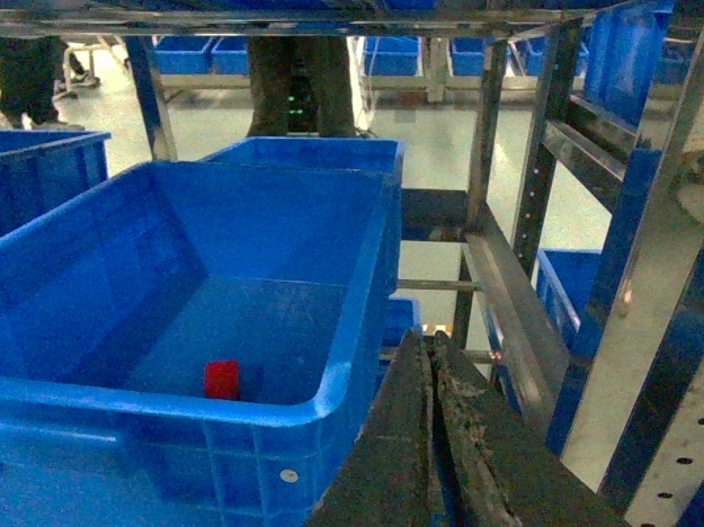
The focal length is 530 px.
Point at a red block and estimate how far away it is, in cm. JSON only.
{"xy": [220, 379], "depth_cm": 49.4}
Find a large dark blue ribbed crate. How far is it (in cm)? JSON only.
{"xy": [131, 408], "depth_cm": 26.4}
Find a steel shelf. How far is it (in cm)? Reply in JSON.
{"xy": [694, 342], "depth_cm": 37.0}
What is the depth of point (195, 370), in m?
0.562
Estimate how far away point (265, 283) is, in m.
0.724
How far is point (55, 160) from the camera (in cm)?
96.8
